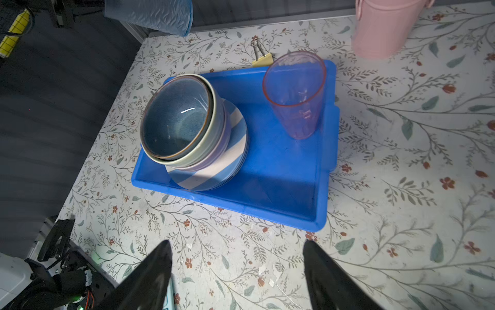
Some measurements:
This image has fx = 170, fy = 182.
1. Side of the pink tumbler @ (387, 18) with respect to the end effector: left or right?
Right.
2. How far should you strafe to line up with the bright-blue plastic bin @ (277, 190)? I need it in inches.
Right by 3.1 inches.
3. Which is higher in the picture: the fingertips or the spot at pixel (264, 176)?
The spot at pixel (264, 176).
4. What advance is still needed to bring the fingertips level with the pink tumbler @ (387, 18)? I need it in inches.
10.7 inches.
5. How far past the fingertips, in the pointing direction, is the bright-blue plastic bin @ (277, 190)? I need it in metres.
0.204 metres.
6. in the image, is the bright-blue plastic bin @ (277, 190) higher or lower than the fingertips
Higher.
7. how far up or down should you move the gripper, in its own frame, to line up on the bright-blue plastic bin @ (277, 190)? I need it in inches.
Down by 4.9 inches.
